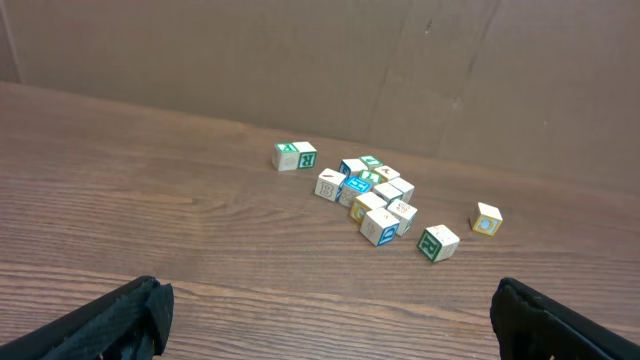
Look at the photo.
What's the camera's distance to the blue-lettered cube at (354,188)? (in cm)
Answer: The camera is 41.6 centimeters from the blue-lettered cube at (354,188).
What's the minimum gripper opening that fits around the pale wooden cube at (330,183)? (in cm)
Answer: It's about 3.5 centimeters across.
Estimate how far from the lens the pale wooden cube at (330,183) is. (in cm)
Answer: Somewhere near 42.2 centimeters.
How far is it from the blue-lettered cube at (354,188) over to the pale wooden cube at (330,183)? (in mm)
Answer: approx 32 millimeters
